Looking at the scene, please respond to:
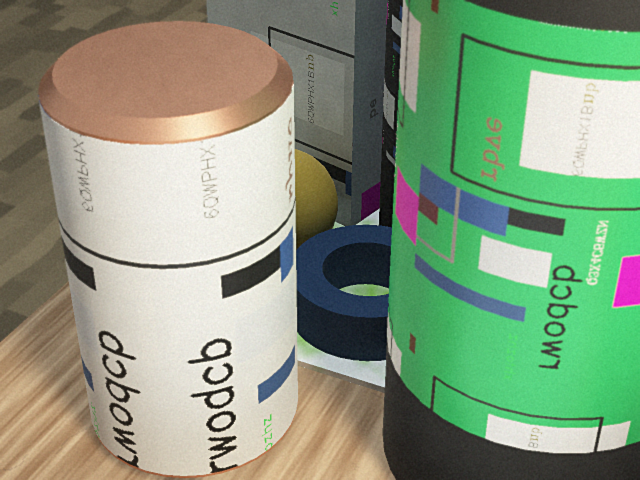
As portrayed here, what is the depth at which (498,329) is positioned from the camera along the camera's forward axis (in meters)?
0.256

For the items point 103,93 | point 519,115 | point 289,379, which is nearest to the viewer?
point 519,115

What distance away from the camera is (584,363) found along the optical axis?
0.255 m

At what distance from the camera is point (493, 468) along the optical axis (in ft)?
0.922

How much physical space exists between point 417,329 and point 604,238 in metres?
0.062

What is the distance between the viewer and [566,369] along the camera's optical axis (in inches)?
10.11

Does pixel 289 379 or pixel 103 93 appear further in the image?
pixel 289 379

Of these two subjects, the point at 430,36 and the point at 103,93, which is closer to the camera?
the point at 430,36

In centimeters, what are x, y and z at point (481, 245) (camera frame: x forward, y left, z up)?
(24.7, -3.7, -0.1)

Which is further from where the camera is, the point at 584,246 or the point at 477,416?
the point at 477,416

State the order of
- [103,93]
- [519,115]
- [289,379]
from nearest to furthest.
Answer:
[519,115]
[103,93]
[289,379]

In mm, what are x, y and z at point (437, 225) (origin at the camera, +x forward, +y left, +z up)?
(255, -28, 3)

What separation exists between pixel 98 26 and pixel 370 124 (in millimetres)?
2118

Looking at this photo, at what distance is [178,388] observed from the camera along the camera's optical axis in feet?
0.972

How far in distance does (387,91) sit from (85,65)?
0.451ft

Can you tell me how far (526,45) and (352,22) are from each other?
170 mm

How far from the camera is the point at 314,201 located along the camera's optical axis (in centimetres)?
38.7

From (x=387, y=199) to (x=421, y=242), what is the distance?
0.142 m

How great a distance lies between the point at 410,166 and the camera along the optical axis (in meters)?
0.259

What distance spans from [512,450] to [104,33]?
157mm

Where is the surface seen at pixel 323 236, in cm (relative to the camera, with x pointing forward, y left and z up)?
(39.0, -0.1, 0.1)

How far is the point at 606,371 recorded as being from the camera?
257mm

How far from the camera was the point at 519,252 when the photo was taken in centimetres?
24.2
